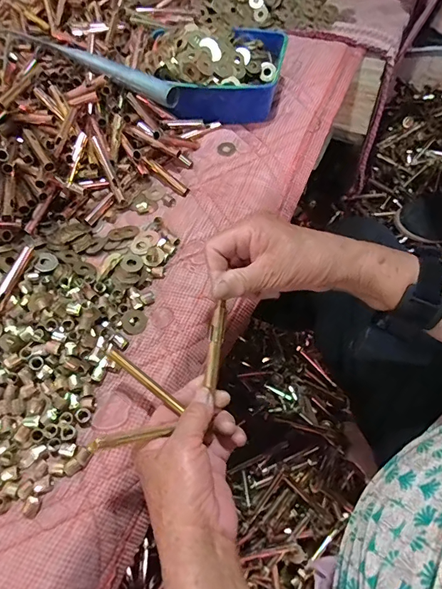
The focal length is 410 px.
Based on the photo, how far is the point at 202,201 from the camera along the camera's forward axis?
509 millimetres

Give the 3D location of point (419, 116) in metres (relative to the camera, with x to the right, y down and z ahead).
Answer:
(0.508, -0.455, 1.049)

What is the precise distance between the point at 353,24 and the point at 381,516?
76.1 cm

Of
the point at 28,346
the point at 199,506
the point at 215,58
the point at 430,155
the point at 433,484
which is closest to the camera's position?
the point at 199,506

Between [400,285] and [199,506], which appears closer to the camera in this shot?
[199,506]

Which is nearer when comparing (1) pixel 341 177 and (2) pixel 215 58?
(2) pixel 215 58

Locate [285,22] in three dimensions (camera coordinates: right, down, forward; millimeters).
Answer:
(112, -470, 710)

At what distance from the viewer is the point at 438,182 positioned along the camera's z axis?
3.347 feet

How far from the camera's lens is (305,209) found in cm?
117.2

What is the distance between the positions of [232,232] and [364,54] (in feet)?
1.69

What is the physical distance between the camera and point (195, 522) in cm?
26.9

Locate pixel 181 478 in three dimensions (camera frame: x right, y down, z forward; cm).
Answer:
(-2.7, 12.4, 27.7)

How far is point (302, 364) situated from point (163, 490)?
532 millimetres

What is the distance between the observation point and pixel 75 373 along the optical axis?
38.3 cm

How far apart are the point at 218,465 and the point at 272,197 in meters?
0.32

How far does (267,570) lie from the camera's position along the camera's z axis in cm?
58.9

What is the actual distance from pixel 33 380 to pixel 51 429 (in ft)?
0.16

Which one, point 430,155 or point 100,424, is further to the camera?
point 430,155

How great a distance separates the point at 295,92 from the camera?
608 mm

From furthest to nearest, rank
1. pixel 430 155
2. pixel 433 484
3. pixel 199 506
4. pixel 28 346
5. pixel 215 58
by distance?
pixel 430 155, pixel 215 58, pixel 28 346, pixel 433 484, pixel 199 506

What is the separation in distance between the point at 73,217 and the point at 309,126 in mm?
341

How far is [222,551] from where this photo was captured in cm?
27.3

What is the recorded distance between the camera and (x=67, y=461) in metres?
0.35
